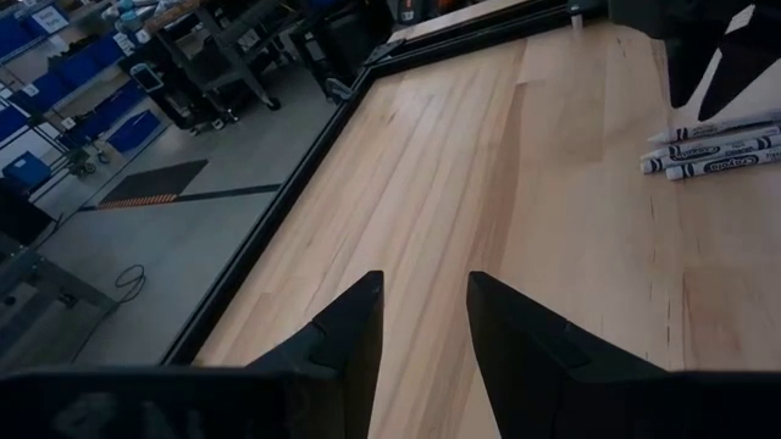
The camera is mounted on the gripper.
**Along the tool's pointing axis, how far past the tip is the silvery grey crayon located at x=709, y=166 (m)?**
Looks like 0.170 m.

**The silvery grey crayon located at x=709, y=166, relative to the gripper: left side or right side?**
Confirmed: right.

